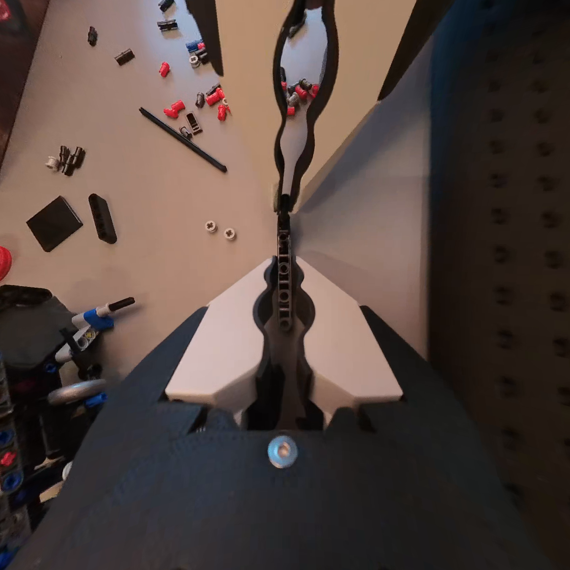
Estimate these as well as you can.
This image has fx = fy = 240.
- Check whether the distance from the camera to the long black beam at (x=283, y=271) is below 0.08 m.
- Nope
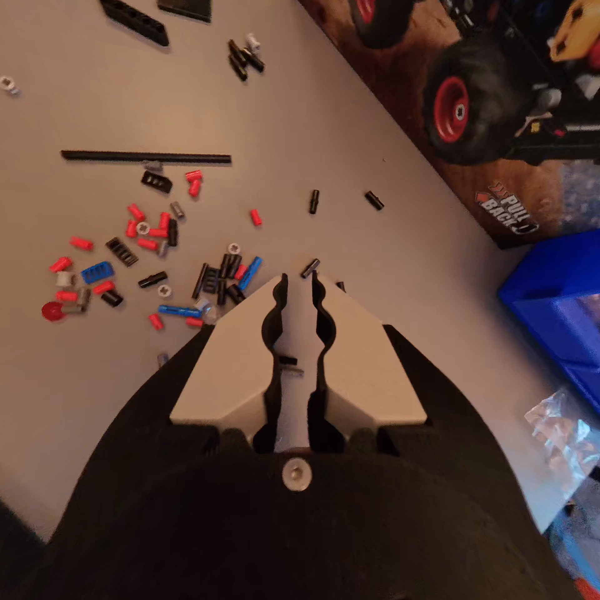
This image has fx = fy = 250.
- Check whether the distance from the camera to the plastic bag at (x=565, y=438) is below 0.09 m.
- Nope
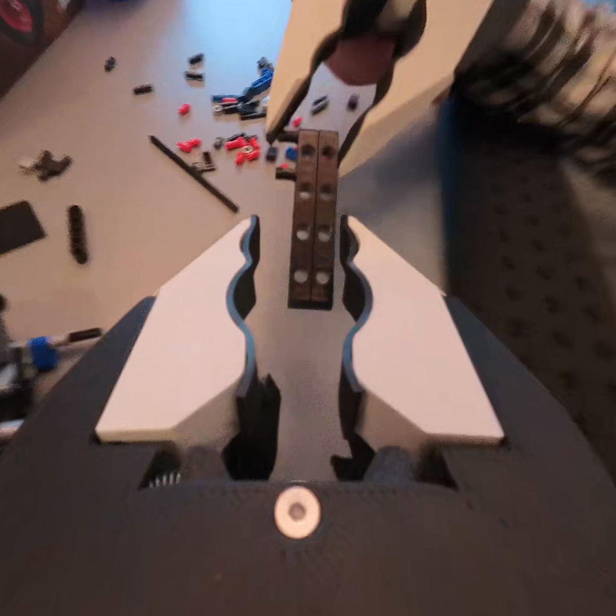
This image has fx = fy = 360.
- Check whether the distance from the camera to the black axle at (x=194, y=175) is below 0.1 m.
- Nope
